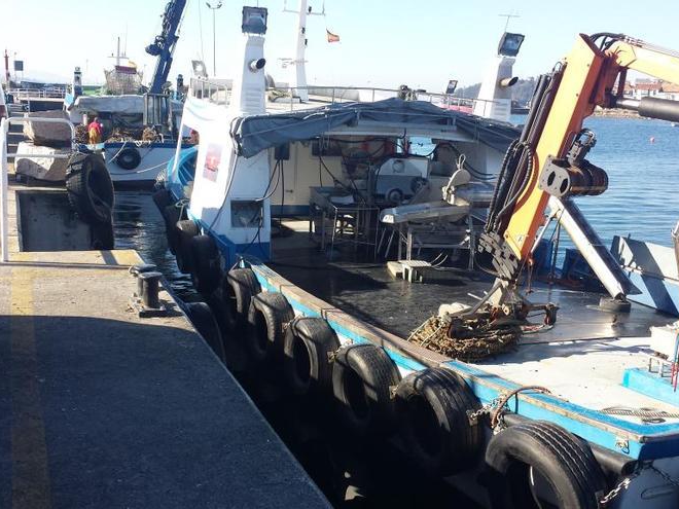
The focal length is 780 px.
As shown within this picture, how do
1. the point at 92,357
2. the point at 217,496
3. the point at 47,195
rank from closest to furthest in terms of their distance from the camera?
1. the point at 217,496
2. the point at 92,357
3. the point at 47,195

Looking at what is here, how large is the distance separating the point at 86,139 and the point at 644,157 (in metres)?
38.3

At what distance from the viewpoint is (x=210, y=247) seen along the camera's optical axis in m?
10.3

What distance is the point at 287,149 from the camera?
36.3 feet

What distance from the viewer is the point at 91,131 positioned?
817 inches

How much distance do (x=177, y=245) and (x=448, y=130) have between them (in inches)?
183

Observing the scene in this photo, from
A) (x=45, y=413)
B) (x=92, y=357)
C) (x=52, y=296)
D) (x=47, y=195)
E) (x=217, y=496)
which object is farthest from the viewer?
(x=47, y=195)

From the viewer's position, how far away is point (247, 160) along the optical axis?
33.3ft

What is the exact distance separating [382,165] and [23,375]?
6.60 meters

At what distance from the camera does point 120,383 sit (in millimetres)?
5320

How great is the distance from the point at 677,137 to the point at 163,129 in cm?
6645

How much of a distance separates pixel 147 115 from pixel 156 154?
110 inches

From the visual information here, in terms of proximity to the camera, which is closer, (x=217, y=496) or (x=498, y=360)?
(x=217, y=496)

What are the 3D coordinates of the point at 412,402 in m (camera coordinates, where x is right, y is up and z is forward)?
(0.56, -1.15, 6.08)

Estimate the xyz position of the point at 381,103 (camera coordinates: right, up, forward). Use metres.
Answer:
(0.54, 1.96, 10.10)

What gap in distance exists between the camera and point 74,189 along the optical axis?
33.7 feet

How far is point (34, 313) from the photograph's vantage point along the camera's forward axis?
6542 millimetres

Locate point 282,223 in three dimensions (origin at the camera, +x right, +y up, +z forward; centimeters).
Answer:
(-95, 51, 1296)

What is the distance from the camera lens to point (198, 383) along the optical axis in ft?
17.8

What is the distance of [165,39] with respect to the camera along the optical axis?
27.2 metres

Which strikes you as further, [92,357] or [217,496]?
[92,357]

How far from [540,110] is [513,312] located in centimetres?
179
